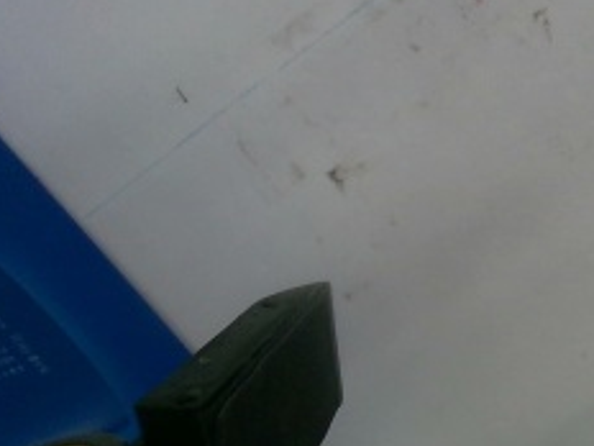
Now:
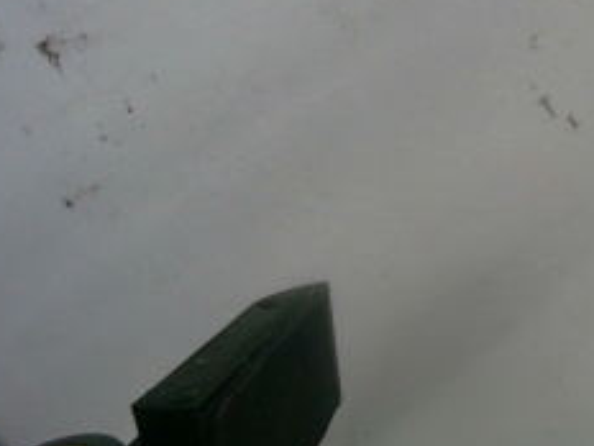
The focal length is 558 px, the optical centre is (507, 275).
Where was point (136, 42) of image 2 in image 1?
[400, 168]
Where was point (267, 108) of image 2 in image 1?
[498, 221]
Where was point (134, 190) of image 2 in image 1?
[395, 287]
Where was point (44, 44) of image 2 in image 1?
[333, 172]
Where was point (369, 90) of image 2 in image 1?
[581, 206]
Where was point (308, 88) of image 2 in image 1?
[532, 204]
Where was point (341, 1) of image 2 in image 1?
[563, 130]
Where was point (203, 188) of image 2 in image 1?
[446, 285]
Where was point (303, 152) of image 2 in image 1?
[525, 257]
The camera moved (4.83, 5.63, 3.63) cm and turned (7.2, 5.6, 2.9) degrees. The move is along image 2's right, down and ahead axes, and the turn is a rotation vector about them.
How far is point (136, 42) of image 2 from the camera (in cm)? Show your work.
In image 1: (400, 168)
Lens distortion: small
Without the rotation = (400, 168) rotated by (-7.2, -5.6, -2.9) degrees = (341, 245)
Shift in x = 341 − 136 = 205 px
Pixels from centre = 341 − 507 = -166 px
Depth = (focal length × move right − pixels from centre × move ahead) ÷ shift = (558 × 4.83 − (-166) × 3.63) ÷ 205 = (2695.14 − (-602.58)) ÷ 205 = 3297.72 ÷ 205 = 16.1 cm
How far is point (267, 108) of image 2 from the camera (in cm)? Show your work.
In image 1: (498, 221)
Lens distortion: small
Without the rotation = (498, 221) rotated by (-7.2, -5.6, -2.9) degrees = (442, 293)
Shift in y = 293 − 108 = 185 px
Pixels from centre = 293 − 275 = 18 px
Depth = (focal length × move down − pixels from centre × move ahead) ÷ shift = (558 × 5.63 − 18 × 3.63) ÷ 185 = (3141.54 − 65.34) ÷ 185 = 3076.2 ÷ 185 = 16.6 cm
